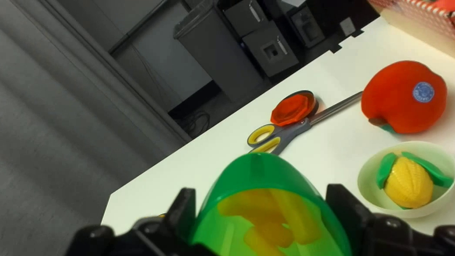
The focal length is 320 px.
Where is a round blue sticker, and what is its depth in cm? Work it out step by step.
Position in the image: (422, 93)
Endpoints: (416, 85), (431, 99)
Size in pixels = sqrt((431 - 416)**2 + (99 - 85)**2) = 21 px
True size ~ 2.0 cm
Depth = focal length * true size / size in pixels = 320 * 2.0 / 21 = 30.5 cm
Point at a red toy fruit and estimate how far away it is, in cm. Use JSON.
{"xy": [405, 91], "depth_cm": 32.7}
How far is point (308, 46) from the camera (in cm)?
229.9
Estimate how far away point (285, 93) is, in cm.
60.4
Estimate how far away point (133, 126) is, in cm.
189.3
